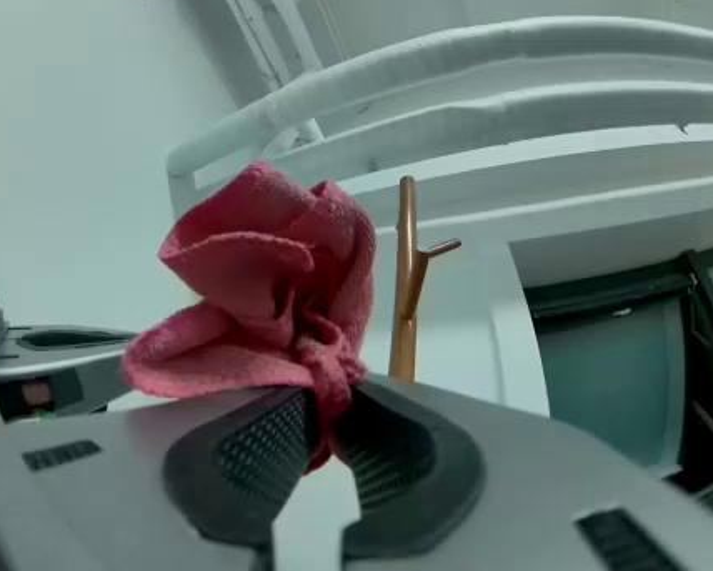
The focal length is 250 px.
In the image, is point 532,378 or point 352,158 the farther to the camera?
point 352,158

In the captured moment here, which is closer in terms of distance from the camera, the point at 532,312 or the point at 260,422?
the point at 260,422

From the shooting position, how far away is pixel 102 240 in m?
0.516

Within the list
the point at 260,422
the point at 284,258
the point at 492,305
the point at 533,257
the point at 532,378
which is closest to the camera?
the point at 260,422

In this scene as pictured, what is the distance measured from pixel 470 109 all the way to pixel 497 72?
958 mm

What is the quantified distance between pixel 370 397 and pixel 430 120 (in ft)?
2.296

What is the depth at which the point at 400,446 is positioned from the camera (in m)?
0.071

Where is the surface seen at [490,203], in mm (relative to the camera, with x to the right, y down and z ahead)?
(449, -258, 760)

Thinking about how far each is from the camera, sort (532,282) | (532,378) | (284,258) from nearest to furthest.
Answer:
1. (284,258)
2. (532,378)
3. (532,282)

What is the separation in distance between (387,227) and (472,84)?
99.2 centimetres

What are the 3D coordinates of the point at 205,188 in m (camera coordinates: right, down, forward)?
(-0.585, -0.366, 0.822)

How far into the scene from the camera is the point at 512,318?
0.569 m

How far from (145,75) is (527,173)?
4.628ft

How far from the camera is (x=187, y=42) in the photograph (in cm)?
67.2

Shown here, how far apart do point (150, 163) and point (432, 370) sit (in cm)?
109.1

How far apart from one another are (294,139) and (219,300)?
1.117 meters

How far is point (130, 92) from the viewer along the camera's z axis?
1.683 ft

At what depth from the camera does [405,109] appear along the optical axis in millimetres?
1063

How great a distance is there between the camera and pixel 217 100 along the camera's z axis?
90.1cm

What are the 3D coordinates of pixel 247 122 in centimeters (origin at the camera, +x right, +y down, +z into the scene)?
(-31.0, -46.6, 58.5)

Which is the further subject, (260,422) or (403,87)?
(403,87)

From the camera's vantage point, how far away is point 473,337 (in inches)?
23.57

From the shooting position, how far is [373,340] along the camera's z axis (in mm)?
683
